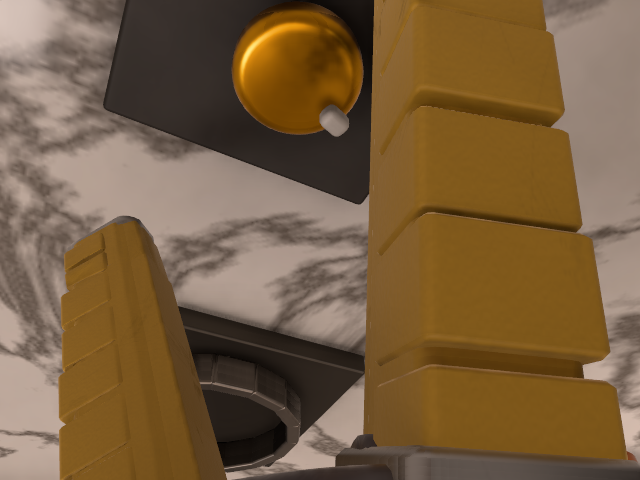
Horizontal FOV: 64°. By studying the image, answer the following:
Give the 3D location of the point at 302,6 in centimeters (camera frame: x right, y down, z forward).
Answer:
(-0.4, -5.9, 12.9)

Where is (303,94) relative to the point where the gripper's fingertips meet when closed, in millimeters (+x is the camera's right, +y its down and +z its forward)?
(-10, -21, 1)

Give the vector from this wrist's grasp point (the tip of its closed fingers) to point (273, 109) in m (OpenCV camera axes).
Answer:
(-0.019, -0.017, 0.004)

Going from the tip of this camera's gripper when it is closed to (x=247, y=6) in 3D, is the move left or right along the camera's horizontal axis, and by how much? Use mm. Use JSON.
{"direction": "left", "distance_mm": 27}

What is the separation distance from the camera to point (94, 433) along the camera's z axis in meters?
0.094

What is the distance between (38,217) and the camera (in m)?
0.215

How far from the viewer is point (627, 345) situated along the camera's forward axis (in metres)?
0.289

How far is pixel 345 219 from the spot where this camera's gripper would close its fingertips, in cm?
7.9

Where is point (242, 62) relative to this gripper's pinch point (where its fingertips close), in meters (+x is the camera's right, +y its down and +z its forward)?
(-0.026, -0.027, -0.006)

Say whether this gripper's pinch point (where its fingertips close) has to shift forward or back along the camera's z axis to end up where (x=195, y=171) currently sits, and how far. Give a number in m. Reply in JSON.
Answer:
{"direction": "forward", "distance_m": 0.060}

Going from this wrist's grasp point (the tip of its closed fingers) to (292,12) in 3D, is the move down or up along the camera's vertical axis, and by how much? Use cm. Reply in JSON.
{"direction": "up", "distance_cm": 3.7}

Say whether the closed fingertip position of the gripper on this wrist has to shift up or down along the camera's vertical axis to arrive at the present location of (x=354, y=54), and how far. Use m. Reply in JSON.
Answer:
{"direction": "up", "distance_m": 0.029}

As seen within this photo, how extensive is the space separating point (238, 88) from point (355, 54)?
1.29 inches

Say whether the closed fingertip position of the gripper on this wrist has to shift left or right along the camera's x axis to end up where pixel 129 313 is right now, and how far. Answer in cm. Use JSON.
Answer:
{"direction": "left", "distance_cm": 4.8}

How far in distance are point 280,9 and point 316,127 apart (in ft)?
0.108

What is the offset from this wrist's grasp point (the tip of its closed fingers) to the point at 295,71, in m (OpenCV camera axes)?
(-0.012, -0.025, -0.004)

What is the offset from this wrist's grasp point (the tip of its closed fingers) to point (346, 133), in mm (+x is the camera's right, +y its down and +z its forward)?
(4, -18, 40)

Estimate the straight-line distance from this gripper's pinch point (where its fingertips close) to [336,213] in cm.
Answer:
7.7

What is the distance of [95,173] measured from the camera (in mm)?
199

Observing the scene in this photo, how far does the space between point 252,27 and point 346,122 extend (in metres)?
0.034
